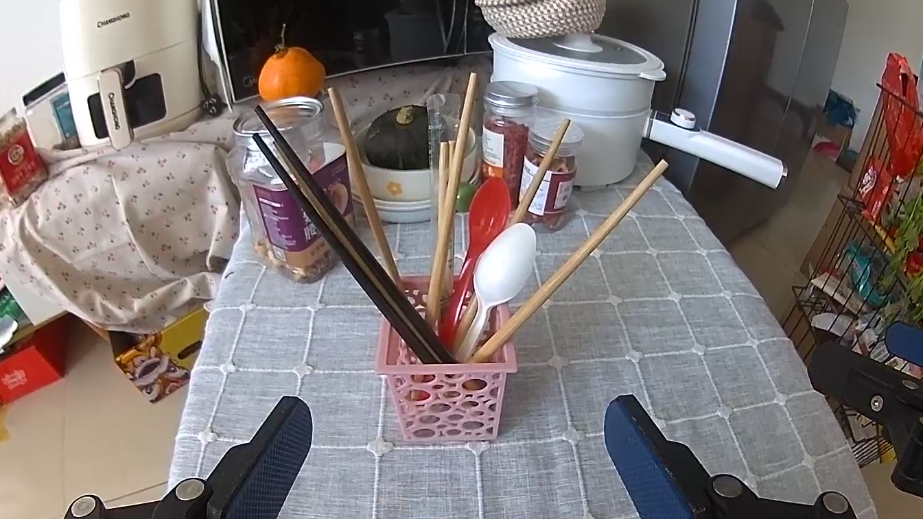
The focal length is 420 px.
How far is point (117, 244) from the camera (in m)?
0.487
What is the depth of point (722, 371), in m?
0.337
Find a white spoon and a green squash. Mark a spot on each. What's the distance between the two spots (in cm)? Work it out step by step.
White spoon: at (501, 267), depth ~ 25.0 cm
Green squash: at (396, 138), depth ~ 44.0 cm
Offset in the image plane ~ 18.0 cm
Depth offset = 44.0 - 25.0 = 19.0 cm
Distance = sqrt(offset in the image plane**2 + depth offset**2) = sqrt(18.0**2 + 19.0**2) = 26.2 cm
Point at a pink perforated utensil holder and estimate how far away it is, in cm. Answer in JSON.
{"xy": [447, 389], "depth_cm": 24.6}
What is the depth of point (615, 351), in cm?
36.1
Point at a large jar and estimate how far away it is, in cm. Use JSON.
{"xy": [280, 220], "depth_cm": 35.7}
